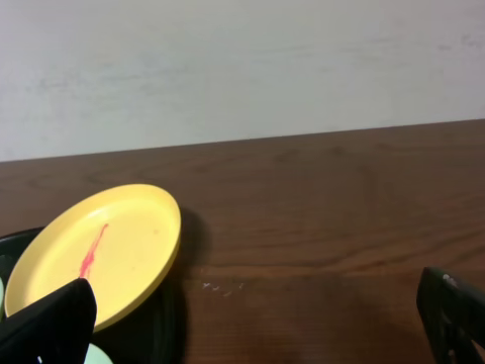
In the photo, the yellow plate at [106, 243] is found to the left of the gripper.
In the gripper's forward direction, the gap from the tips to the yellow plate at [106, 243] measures 22.6 cm.
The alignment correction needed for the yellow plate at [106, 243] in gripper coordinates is 15.6 cm left and 14.1 cm down.
